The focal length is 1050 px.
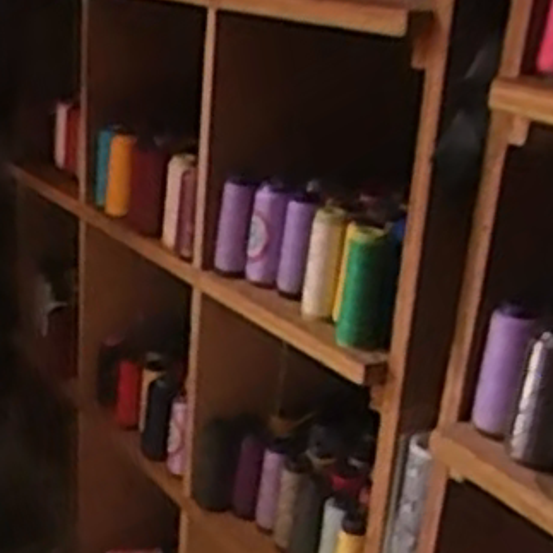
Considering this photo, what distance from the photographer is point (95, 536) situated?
1.661 m

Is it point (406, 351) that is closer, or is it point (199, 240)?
point (406, 351)

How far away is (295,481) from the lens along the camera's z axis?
1201mm

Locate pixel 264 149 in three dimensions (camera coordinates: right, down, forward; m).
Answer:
(-0.014, -0.135, 1.144)

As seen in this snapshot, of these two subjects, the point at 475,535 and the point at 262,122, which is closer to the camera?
the point at 475,535

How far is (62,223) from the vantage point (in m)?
1.616

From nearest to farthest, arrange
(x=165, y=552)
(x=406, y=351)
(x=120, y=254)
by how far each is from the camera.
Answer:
1. (x=406, y=351)
2. (x=120, y=254)
3. (x=165, y=552)

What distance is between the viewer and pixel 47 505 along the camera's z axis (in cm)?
172.1

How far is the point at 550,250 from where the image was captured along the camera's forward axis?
2.670ft

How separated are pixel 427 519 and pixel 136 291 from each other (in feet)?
1.943

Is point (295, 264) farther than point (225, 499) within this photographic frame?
No

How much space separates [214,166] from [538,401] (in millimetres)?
500

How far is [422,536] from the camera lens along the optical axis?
980mm

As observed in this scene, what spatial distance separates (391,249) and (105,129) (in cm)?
56.4

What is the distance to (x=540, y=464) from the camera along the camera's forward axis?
834 millimetres

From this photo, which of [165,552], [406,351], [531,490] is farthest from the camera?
[165,552]

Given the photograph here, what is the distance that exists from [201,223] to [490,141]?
46.6cm

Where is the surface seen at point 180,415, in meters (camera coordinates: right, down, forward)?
(-0.123, 0.178, 1.332)

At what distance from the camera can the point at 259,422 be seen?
125.2cm

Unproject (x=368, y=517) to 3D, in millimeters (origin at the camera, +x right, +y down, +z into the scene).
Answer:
(94, 244, 1052)

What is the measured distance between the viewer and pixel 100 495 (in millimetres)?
1669

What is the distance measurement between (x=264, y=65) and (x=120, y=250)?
0.414 meters

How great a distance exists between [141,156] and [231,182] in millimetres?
237
